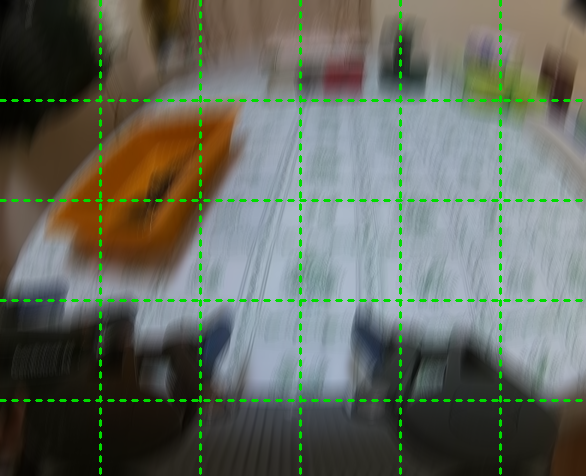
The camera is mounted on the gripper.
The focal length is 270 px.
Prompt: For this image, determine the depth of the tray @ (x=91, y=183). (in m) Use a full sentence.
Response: The depth of the tray @ (x=91, y=183) is 0.312 meters.

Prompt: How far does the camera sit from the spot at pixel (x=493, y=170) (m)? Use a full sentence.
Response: The spot at pixel (x=493, y=170) is at a depth of 0.296 meters.

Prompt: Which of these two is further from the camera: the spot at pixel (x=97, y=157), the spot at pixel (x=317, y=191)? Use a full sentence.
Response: Of the spot at pixel (x=97, y=157) and the spot at pixel (x=317, y=191), the one sitting further away is the spot at pixel (x=97, y=157).

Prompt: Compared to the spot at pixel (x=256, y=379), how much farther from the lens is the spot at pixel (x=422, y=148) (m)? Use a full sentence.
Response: From the viewpoint, the spot at pixel (x=422, y=148) is farther than the spot at pixel (x=256, y=379) by approximately 0.167 meters.

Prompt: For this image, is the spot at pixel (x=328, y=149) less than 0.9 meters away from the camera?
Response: Yes.

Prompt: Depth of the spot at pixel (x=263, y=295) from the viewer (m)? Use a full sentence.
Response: Looking through the camera, the spot at pixel (x=263, y=295) is about 0.230 meters away.

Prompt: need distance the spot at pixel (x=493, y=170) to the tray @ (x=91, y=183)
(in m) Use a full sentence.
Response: A string stretched from the spot at pixel (x=493, y=170) to the tray @ (x=91, y=183) would measure 0.577 meters.

